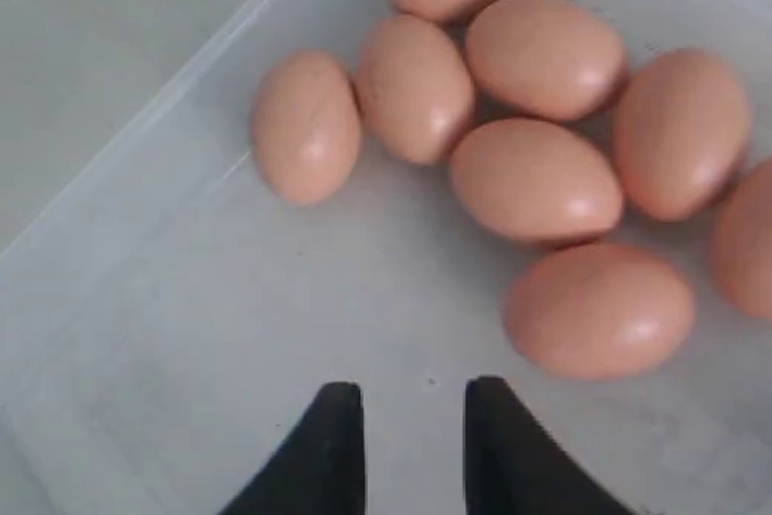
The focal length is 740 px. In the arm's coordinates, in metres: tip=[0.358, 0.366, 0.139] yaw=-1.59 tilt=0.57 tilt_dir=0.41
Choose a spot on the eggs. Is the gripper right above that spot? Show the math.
Eggs: at (533, 174)
Going straight down, the gripper lands at: (508, 389)
Offset right in the image ≈ 0.013 m
Offset up in the image ≈ 0.069 m
Image right, in the arm's axes = (cos(yaw), sin(yaw)) = (cos(-1.59), sin(-1.59)) = (-0.019, -1.000)
Image up, in the arm's axes = (-sin(yaw), cos(yaw)) = (1.000, -0.019)
Move = offset right · image right + offset up · image up = 0.013 · (-0.019, -1.000) + 0.069 · (1.000, -0.019) = (0.069, -0.014) m
New position = tip + move = (0.358, 0.366) + (0.069, -0.014) = (0.427, 0.352) m
Distance to move = √(0.069² + (-0.014)²) = 0.070 m
Lined up (within 0.02 m)? 0.070 ≥ 0.02, so no
